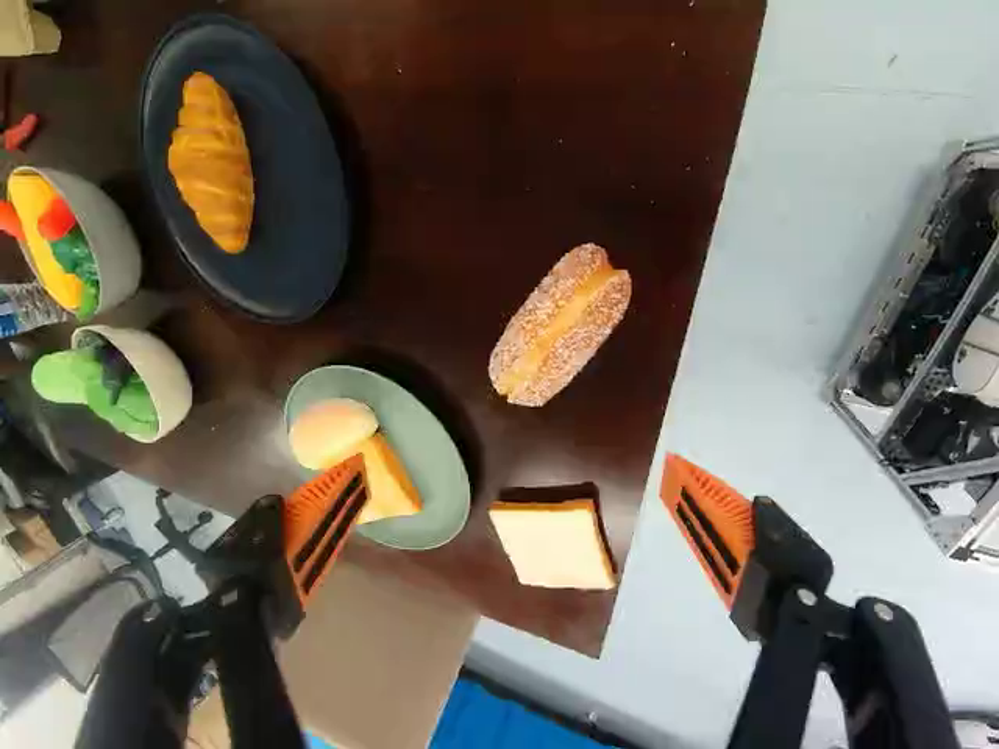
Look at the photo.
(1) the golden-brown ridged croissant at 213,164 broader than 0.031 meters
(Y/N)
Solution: Y
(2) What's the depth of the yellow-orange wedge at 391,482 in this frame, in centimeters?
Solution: Roughly 42.2 centimeters
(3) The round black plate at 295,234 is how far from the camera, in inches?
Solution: Roughly 13.7 inches
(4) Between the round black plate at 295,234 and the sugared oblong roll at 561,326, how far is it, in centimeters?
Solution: Roughly 27.7 centimeters
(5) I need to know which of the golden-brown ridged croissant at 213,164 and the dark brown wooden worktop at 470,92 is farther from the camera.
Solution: The golden-brown ridged croissant
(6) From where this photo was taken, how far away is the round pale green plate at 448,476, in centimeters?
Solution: Roughly 40.7 centimeters
